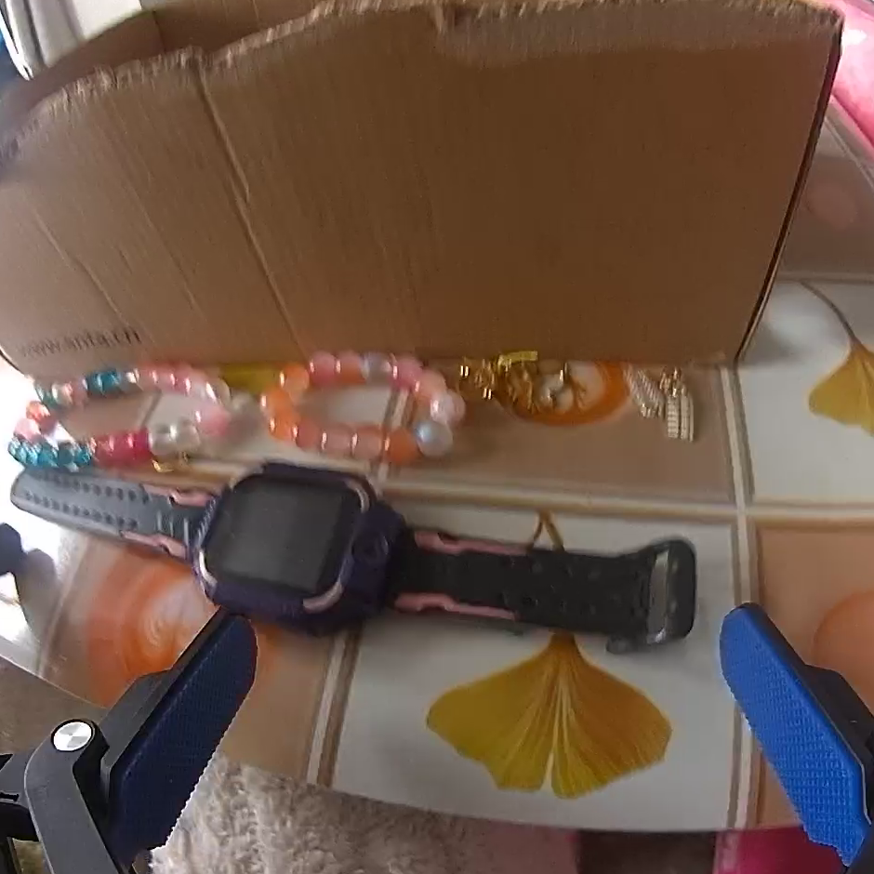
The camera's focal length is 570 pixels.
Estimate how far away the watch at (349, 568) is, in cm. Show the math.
Physical size ≈ 3.6 cm
Edges: (339, 629), (366, 479)
Size in pixels = √((366 - 339)² + (629 - 479)²) = 152 px
Depth = focal length · physical size / size in pixels = 570 · 3.6 / 152 = 13.5 cm
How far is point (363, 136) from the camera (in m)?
0.117
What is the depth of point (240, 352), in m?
0.176
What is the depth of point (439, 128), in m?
0.115
